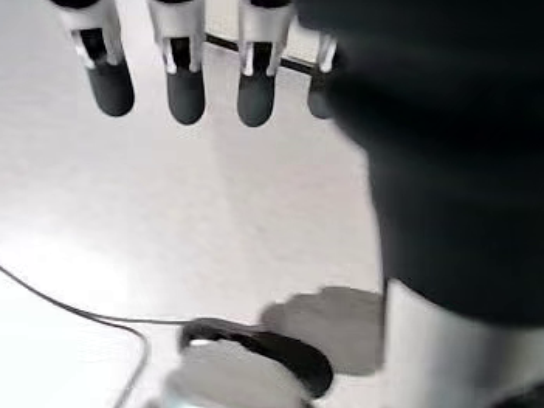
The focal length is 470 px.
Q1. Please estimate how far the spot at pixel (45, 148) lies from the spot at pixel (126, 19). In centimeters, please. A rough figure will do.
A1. That's roughly 21 cm.

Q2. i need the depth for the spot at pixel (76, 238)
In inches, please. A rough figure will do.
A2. 23 in or so.

